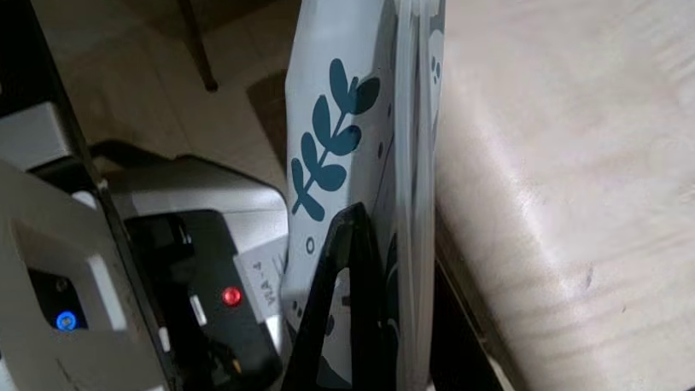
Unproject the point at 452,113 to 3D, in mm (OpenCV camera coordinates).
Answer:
(55, -43, 297)

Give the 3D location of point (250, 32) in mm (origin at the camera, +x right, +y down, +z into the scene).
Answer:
(-197, -329, 1136)

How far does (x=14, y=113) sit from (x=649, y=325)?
501 mm

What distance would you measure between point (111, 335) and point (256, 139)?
75.0 cm

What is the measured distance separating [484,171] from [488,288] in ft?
0.202

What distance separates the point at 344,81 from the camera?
0.128 meters

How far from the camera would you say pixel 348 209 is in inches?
4.48

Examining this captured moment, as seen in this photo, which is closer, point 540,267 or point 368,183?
point 368,183

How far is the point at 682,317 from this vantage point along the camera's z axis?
0.899ft

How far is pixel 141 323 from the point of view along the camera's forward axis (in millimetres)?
449

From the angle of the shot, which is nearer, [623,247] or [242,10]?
[623,247]

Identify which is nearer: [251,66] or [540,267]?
[540,267]

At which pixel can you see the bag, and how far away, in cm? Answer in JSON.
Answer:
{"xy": [332, 103], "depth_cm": 13.0}

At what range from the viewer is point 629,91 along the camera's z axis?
30.0 centimetres

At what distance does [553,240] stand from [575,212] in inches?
0.74

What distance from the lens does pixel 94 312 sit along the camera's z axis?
0.420 meters

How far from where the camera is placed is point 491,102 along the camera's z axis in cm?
29.6

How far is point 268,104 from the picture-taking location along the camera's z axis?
43.36 inches
